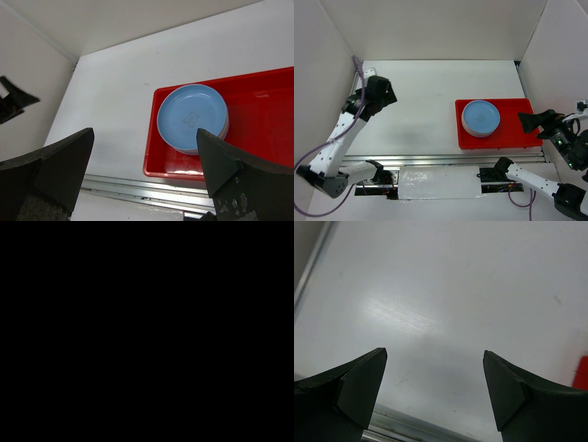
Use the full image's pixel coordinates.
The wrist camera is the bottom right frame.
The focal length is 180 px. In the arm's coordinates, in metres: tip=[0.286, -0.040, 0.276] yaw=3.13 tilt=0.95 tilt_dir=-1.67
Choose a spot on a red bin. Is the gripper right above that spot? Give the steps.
Red bin: at (584, 371)
Where the gripper would land: (425, 347)
Gap right in the image ≈ 0.370 m
Gap up in the image ≈ -0.056 m
Image right, in the arm's axes = (cos(yaw), sin(yaw)) = (cos(3.13), sin(3.13)) = (-1.000, 0.012)
Image up, in the arm's axes = (-sin(yaw), cos(yaw)) = (-0.012, -1.000)
Move = gap right × image right + gap up × image up = 0.370 × (-1.000, 0.012) + (-0.056) × (-0.012, -1.000) = (-0.369, 0.060) m
Goal = tip + move = (0.286, -0.040) + (-0.369, 0.060) = (-0.083, 0.020) m
Distance to move = √((-0.369)² + 0.060²) = 0.374 m
Lined up (within 0.02 m)? 0.374 ≥ 0.02, so no
